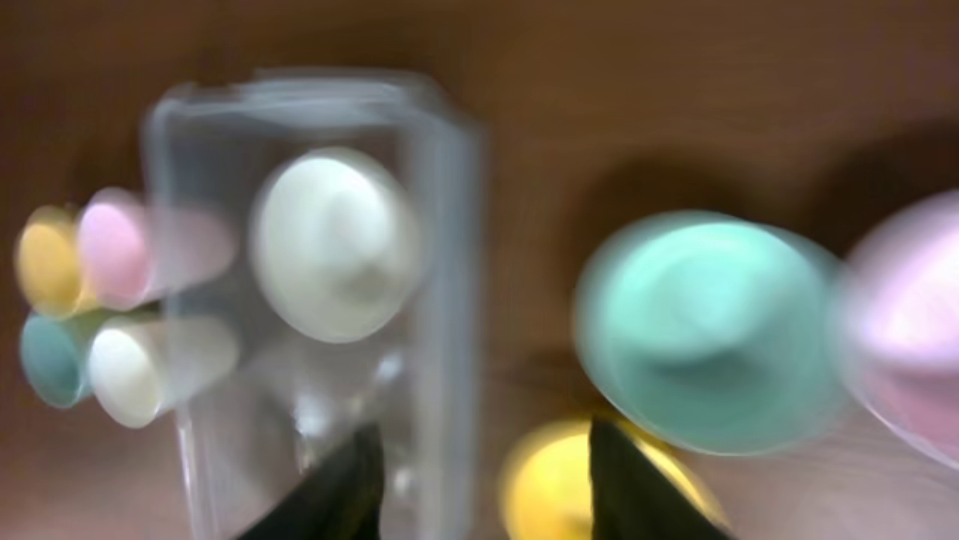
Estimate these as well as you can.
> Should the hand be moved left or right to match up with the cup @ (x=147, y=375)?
Left.
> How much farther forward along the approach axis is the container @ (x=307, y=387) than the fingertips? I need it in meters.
0.259 meters.
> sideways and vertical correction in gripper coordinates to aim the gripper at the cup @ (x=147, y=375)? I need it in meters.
Left 0.264 meters; down 0.168 meters.
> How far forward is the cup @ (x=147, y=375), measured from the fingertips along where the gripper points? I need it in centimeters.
24.2 centimeters.
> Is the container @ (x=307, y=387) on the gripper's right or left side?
Left.
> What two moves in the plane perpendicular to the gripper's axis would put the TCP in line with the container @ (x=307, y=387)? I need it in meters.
Left 0.144 meters; down 0.192 meters.
